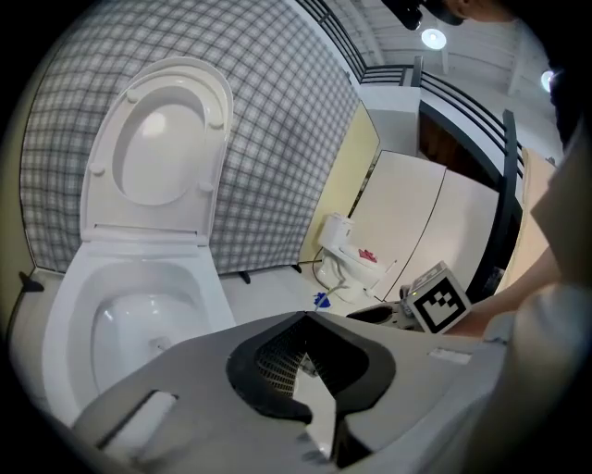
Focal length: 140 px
Q1. Tell me the distance from the viewpoint to pixel (x=261, y=249). (in inches) Round it.
A1. 38

Q2. Tell me the distance from the viewpoint to pixel (x=334, y=233). (in inches) Round it.
A2. 46

Q3. Tell me the distance from the viewpoint to pixel (x=319, y=186). (in inches) Round it.
A3. 42

Q4. Tell me the distance from the viewpoint to pixel (x=250, y=215). (in inches) Round it.
A4. 31

Q5. Tell me the distance from the viewpoint to pixel (x=214, y=209). (in inches) Round it.
A5. 15

